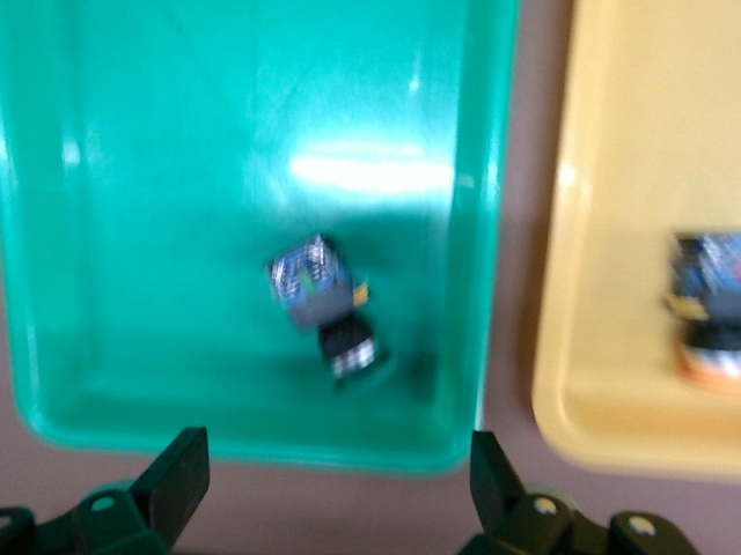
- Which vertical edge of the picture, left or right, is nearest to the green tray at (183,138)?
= left
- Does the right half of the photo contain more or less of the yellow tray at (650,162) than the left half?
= more
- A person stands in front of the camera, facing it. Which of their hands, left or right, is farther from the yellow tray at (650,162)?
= right
